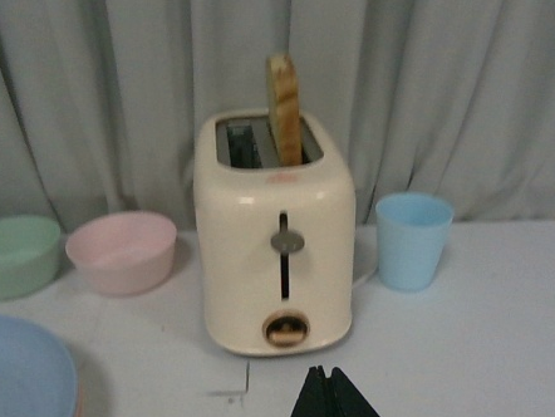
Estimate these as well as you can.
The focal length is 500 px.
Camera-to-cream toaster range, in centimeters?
37.6 centimeters
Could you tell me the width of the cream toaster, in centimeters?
12.7 centimeters
